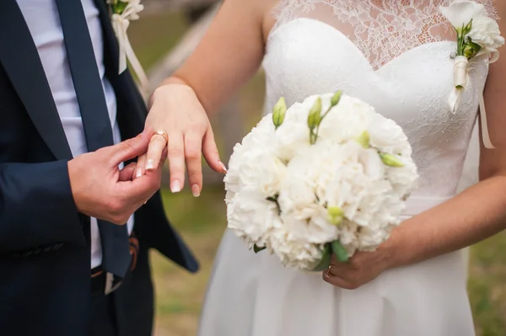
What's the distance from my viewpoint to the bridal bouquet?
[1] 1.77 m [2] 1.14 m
2
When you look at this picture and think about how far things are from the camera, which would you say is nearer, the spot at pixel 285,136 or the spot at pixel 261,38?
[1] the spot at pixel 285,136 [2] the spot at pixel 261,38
1
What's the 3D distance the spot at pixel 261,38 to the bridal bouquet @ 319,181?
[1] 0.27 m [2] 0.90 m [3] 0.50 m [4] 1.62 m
3
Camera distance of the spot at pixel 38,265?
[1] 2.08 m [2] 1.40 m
2
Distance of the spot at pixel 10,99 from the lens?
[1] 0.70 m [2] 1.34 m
2
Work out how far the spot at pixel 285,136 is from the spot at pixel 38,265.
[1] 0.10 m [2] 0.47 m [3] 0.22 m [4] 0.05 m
2
